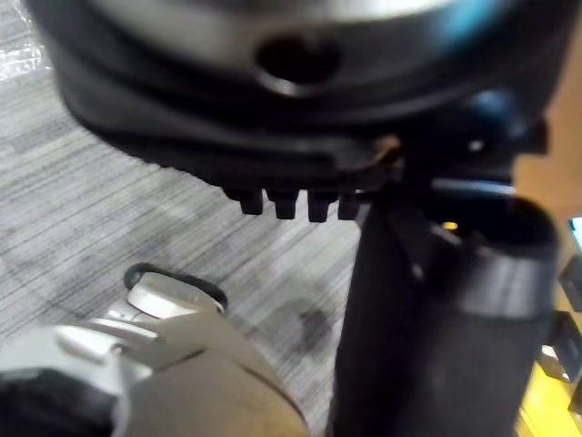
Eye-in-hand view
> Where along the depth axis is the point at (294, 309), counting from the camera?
~0.688 m
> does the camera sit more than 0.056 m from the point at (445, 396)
no
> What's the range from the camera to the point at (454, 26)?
~0.039 m
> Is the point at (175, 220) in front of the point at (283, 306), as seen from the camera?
yes
